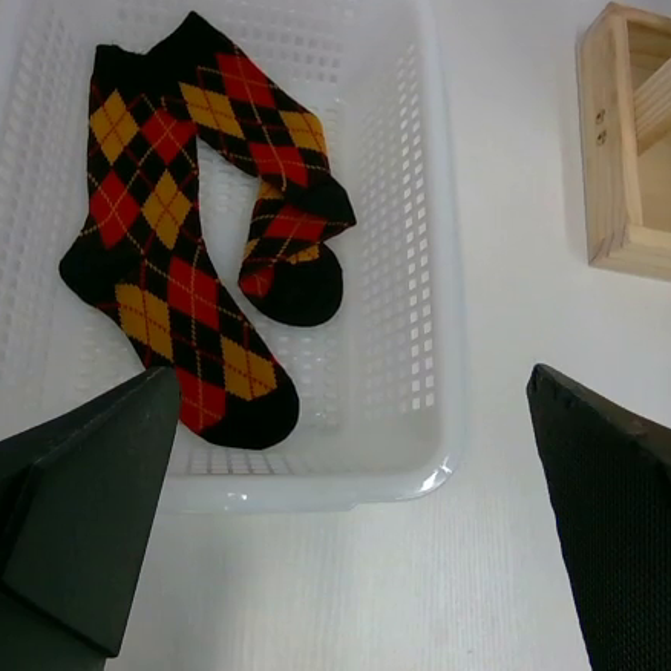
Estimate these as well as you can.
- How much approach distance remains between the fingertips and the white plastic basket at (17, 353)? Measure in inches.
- 4.2 inches
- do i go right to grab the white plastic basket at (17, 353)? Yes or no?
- no
